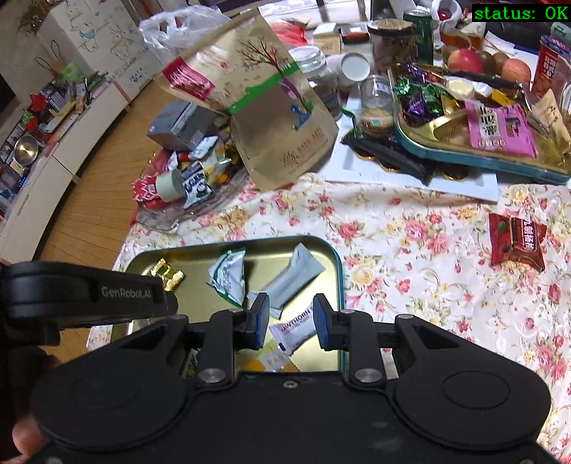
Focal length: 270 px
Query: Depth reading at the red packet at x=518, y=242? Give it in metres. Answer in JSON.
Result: {"answer_m": 0.217}
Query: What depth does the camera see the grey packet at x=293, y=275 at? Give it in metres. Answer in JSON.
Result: {"answer_m": 0.285}
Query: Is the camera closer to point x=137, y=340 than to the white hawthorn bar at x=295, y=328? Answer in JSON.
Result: {"answer": true}
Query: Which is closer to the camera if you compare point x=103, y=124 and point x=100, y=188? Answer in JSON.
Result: {"answer": "point x=100, y=188"}
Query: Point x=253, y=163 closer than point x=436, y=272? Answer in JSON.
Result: {"answer": false}
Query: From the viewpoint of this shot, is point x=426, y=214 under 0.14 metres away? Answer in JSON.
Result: {"answer": false}
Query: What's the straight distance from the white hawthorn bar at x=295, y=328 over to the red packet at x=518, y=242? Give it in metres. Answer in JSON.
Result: {"answer_m": 0.268}
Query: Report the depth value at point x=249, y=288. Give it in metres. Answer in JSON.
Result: {"answer_m": 0.318}
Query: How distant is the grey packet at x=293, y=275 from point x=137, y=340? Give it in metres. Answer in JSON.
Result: {"answer_m": 0.222}
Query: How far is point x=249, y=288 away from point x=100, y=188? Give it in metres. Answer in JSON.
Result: {"answer_m": 1.421}
